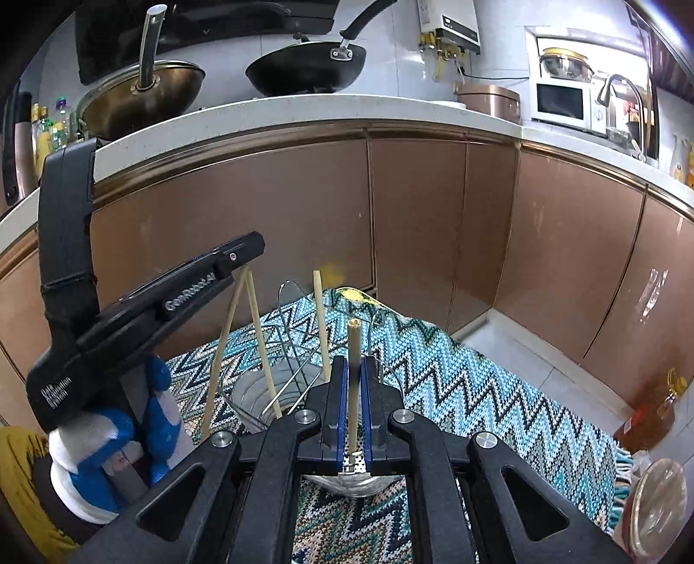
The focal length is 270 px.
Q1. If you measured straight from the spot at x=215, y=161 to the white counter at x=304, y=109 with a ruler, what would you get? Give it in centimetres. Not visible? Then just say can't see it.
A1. 14.7 centimeters

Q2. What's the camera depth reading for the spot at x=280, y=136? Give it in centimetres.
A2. 32.7 centimeters

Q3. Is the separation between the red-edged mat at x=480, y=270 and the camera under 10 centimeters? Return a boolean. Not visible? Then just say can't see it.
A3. can't see it

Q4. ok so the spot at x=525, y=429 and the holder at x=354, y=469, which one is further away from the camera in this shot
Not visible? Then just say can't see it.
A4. the spot at x=525, y=429

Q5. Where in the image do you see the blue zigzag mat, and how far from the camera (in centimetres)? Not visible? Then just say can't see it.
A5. x=456, y=382, 30.3 centimeters

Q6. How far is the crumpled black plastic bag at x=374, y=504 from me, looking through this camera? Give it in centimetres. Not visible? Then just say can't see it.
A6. can't see it

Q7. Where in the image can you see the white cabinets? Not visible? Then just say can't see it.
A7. can't see it

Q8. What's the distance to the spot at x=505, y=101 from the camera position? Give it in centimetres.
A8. 80.6 centimeters

